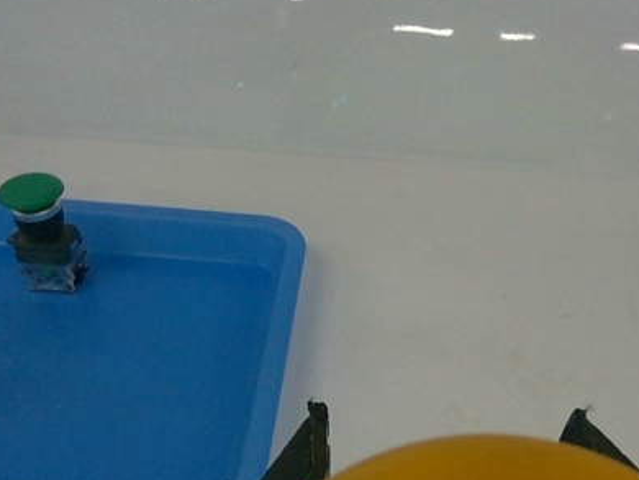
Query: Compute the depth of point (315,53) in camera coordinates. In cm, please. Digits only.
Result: 62.1
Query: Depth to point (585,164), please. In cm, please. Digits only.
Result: 64.2
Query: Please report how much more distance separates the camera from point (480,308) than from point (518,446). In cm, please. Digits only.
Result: 39.1
